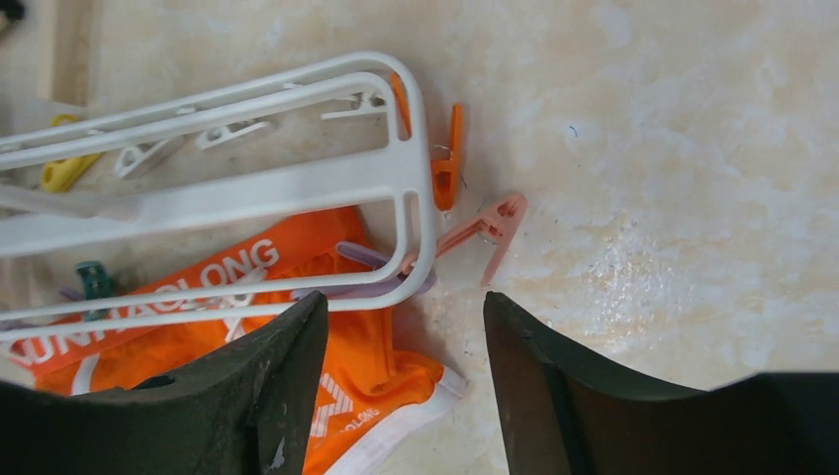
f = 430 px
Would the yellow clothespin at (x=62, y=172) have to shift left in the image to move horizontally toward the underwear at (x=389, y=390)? no
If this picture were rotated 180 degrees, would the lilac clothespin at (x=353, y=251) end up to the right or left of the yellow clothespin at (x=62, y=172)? left
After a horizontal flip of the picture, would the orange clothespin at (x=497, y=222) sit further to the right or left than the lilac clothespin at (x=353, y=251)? left
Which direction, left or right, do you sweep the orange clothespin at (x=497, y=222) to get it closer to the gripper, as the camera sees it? left
